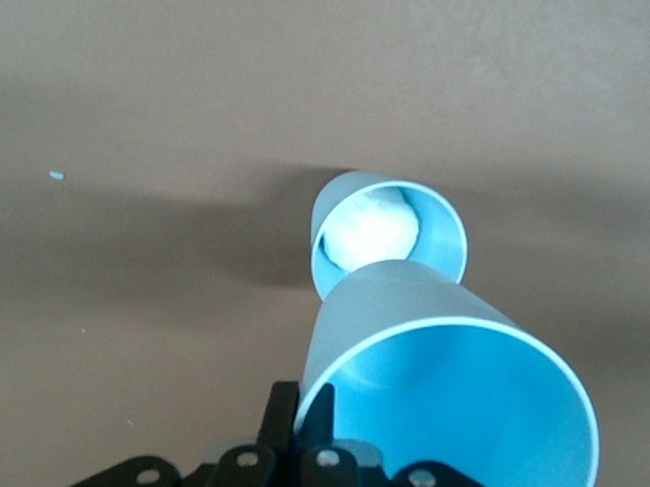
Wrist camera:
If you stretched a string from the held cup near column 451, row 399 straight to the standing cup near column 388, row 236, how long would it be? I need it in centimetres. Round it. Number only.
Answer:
14
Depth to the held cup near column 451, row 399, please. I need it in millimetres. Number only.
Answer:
203
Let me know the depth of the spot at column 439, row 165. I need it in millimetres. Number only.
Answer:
343
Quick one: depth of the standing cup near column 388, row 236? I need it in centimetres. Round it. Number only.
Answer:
33
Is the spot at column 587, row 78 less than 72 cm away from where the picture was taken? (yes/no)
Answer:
yes
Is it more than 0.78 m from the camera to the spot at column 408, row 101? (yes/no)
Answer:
no
